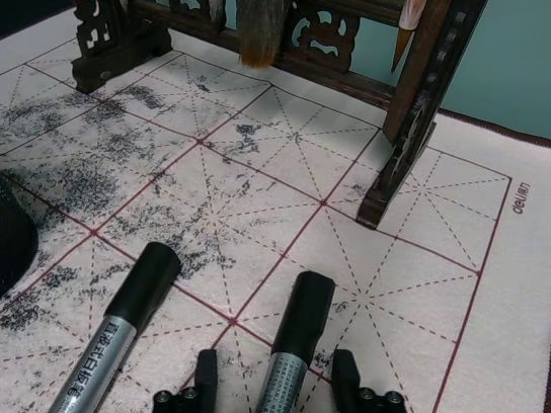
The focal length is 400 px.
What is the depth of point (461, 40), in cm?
19.0
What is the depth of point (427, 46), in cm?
19.8
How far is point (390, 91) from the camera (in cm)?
23.3
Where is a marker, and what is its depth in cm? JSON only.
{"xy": [145, 286], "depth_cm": 19.6}
